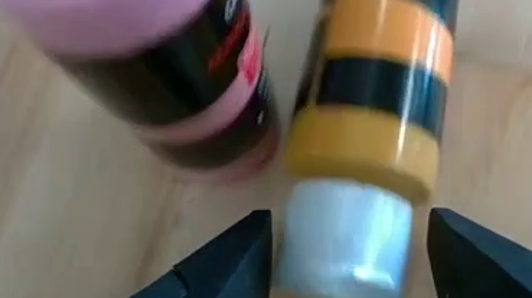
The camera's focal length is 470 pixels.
### After rotating the image 180 degrees, would the white cap seen at (345, 251) be shown lower than the bottle seen at (362, 156)?
a. yes
b. no
b

### Swinging the camera to the right, is the bottle seen at (362, 156) lost from view later or earlier than the middle of the current shot?
a. later
b. earlier
a

